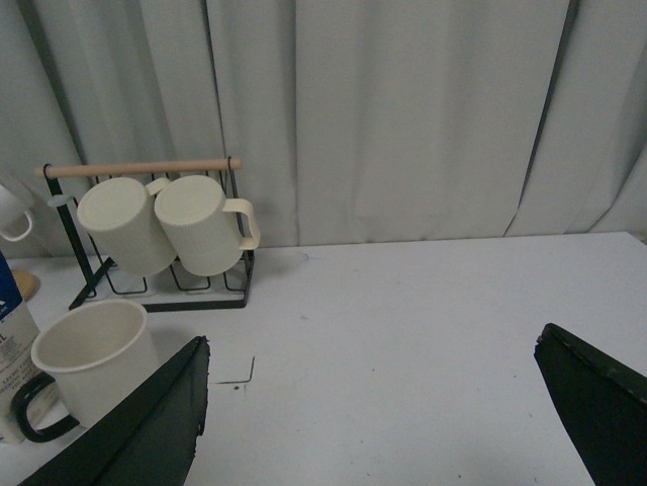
How much do the fingers need to go left or right to get in line with the cup seen at (194,212)? Tell me briefly.
=> Around 5.7 inches to the left.
Determine the axial distance between the fingertips and the cup seen at (194,212). Tell me briefly.
=> 12.2 inches or so.
